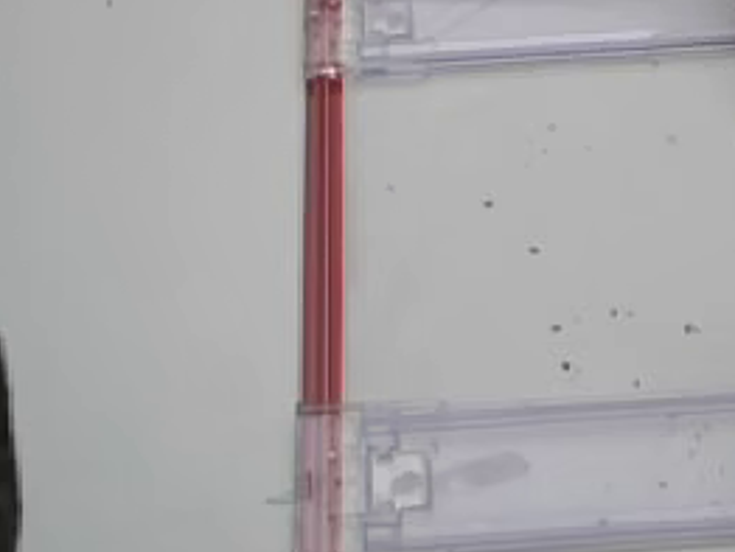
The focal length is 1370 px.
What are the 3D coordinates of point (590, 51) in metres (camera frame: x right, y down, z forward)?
(0.065, -0.065, 0.393)

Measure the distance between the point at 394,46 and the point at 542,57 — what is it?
0.044m

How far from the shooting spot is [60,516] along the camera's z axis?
348 mm

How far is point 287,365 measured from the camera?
14.13 inches

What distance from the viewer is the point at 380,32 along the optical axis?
1.321ft

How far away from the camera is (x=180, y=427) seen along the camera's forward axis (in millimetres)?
355

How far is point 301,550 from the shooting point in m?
0.338

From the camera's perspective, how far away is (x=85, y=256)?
379 millimetres

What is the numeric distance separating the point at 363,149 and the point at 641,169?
0.078 meters

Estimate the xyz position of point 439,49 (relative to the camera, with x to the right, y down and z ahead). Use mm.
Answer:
(21, -66, 398)

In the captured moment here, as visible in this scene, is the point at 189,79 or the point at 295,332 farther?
the point at 189,79

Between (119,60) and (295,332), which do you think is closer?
(295,332)

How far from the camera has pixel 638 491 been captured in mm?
335

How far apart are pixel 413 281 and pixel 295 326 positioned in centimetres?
3.3

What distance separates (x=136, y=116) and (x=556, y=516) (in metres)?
0.164

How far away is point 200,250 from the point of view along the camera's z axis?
37.6cm

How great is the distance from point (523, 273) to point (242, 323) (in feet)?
0.245

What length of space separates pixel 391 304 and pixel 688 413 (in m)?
0.081

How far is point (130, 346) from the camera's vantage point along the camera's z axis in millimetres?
366

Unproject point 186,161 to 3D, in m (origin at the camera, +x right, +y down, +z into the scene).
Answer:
(-0.051, -0.032, 0.389)
